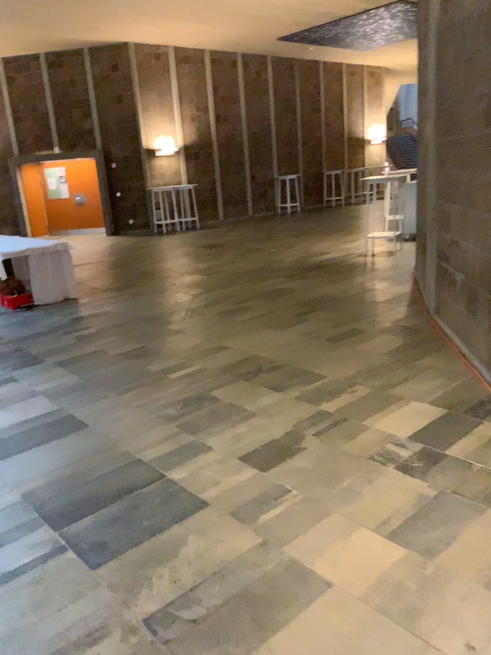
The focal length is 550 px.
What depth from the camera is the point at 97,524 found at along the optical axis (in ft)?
7.94

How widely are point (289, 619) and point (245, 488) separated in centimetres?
81

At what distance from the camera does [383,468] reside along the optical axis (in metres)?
2.69

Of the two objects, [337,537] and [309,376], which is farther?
[309,376]

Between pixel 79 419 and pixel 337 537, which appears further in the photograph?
pixel 79 419

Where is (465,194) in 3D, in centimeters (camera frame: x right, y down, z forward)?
(152, -86, 375)

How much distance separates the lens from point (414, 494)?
8.11 ft

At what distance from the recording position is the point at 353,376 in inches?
153

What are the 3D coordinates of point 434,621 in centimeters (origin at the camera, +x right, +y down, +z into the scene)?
(62, 98, 178)

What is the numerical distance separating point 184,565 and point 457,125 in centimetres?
334

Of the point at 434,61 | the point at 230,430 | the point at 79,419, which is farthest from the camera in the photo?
the point at 434,61

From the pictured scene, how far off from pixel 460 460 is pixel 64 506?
1.93 meters

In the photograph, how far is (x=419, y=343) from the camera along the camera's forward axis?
14.5 feet

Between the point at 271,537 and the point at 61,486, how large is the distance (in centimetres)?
115

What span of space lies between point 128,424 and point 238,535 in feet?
4.32

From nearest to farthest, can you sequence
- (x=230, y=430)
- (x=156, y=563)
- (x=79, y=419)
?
(x=156, y=563) → (x=230, y=430) → (x=79, y=419)

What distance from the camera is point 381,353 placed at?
4273 millimetres

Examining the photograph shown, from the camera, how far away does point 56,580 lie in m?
2.10

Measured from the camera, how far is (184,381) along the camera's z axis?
13.1ft

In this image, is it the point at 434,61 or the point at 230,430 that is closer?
the point at 230,430

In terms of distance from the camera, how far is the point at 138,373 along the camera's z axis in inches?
166

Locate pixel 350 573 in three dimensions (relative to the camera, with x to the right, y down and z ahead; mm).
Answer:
(392, 935, 2020)

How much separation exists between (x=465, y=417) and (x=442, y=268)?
166cm
